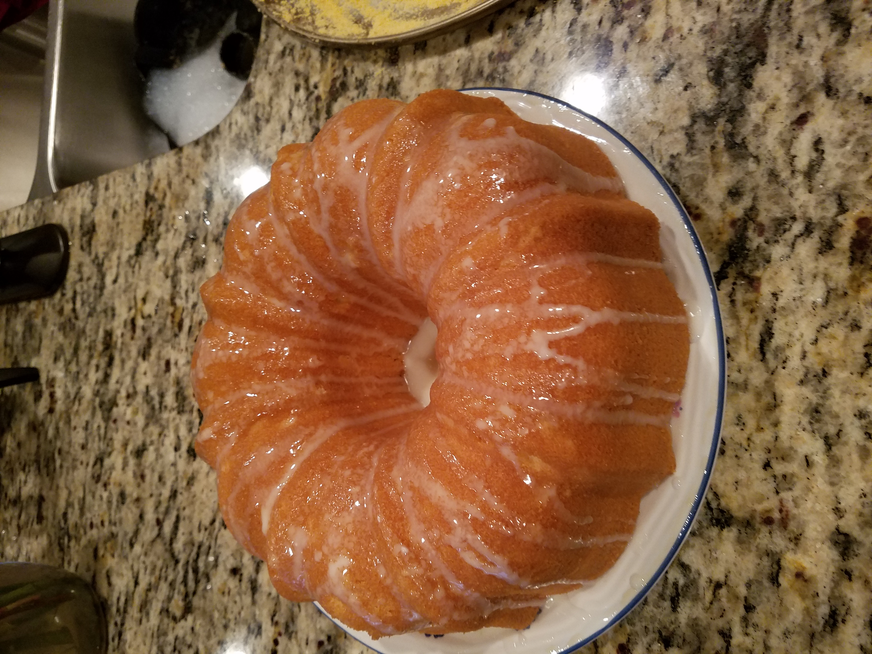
the golden brown cake crust z-depth = 26 centimetres
further back: the point at [485, 505] or the cake center hole = the cake center hole
the point at [837, 391] distance from lens = 29 centimetres
depth to the point at [327, 458] = 31 centimetres
